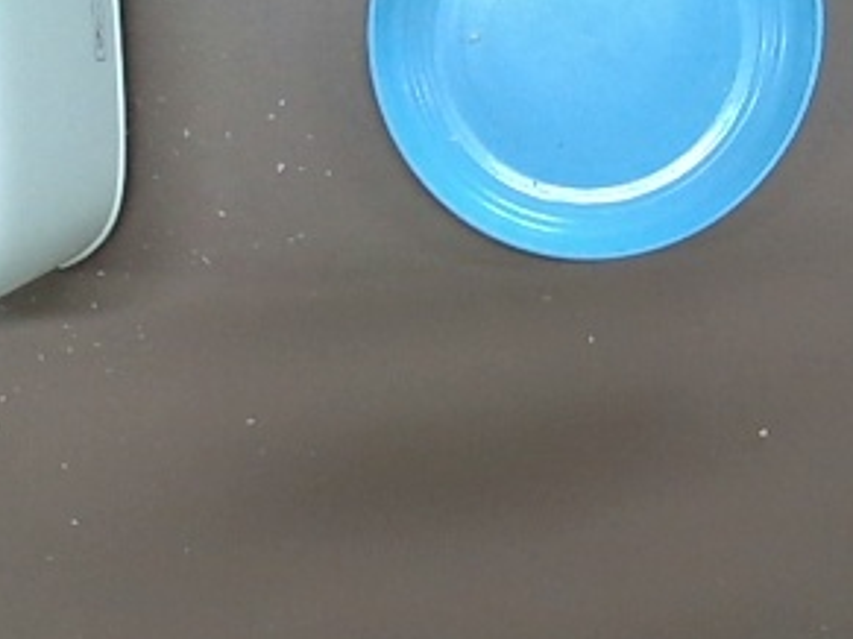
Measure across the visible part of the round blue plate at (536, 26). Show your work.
Real span ≈ 19.6 cm
Edges: (370, 26), (822, 26)
Apparent span = 822 − 370 = 452 px
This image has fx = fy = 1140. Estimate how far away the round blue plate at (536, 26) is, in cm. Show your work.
Distance from the camera = focal length × real span / apparent span = 1140 × 19.6 / 452 = 49.4 cm
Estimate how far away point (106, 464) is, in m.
0.57
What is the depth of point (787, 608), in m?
0.59
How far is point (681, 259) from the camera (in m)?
0.55
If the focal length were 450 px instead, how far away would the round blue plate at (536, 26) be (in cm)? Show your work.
Distance from the camera = focal length × real span / apparent span = 450 × 19.6 / 452 = 19.5 cm
